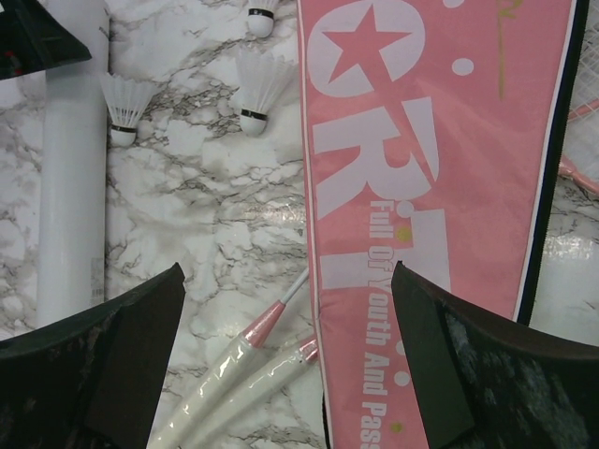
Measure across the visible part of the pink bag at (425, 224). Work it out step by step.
Physical size ≈ 17.6 cm
Edges: (309, 224), (547, 224)
Apparent size = 547 - 309 = 238 px
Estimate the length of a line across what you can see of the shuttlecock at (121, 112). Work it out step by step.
Physical size ≈ 7.7 cm
Edges: (115, 144), (129, 80)
Apparent size = sqrt((129 - 115)^2 + (144 - 80)^2) = 66 px
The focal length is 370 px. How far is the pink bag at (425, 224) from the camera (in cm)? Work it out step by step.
Distance from the camera = focal length * physical size / apparent size = 370 * 17.6 / 238 = 27.4 cm
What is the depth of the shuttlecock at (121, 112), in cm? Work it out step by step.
Distance from the camera = focal length * physical size / apparent size = 370 * 7.7 / 66 = 43.2 cm
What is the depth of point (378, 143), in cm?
29.7
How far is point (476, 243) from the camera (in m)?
0.269
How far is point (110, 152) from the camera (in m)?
0.457
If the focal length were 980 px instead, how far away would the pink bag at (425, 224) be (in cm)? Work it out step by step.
Distance from the camera = focal length * physical size / apparent size = 980 * 17.6 / 238 = 72.5 cm
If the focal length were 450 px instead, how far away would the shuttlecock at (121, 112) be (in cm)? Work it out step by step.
Distance from the camera = focal length * physical size / apparent size = 450 * 7.7 / 66 = 52.5 cm
